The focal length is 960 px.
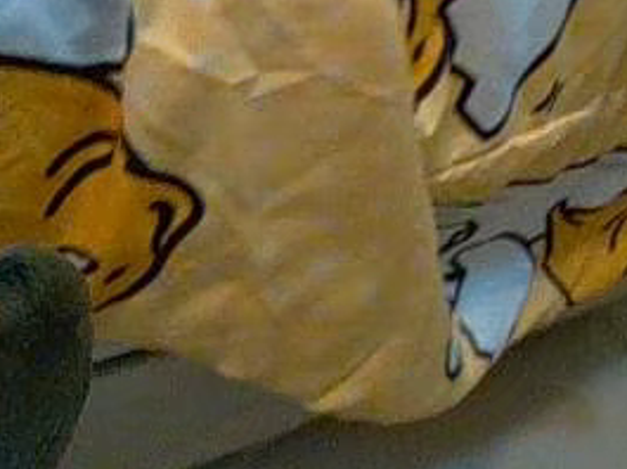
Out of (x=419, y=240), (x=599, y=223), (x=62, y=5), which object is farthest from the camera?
(x=599, y=223)

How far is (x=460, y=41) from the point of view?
18.30 inches

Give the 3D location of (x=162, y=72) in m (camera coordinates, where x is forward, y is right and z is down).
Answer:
(0.371, -0.058, -0.062)

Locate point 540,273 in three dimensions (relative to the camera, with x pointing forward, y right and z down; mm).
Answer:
(705, 168, 29)

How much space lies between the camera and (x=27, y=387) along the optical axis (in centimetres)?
8.5

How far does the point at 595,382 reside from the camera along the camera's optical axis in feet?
3.075

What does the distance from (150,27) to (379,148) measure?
107 mm

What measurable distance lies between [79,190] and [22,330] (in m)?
0.323

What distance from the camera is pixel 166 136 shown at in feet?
1.263

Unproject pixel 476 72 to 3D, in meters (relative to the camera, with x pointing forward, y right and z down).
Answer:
(0.481, 0.083, -0.082)

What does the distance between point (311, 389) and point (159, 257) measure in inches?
4.68

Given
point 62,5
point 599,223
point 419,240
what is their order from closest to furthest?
point 62,5 → point 419,240 → point 599,223

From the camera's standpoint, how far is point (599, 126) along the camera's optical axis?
1.923 ft

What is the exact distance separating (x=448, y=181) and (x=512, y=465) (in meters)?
0.448

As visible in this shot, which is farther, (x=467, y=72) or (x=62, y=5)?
(x=467, y=72)

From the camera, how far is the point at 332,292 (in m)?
0.451

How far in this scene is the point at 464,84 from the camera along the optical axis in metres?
0.483

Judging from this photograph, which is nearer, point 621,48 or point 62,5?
point 62,5

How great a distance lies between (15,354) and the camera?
0.082 meters

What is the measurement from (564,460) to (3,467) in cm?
87.1

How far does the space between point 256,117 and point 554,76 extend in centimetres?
20.2

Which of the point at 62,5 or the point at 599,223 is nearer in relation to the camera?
the point at 62,5

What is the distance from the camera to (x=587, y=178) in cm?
65.4
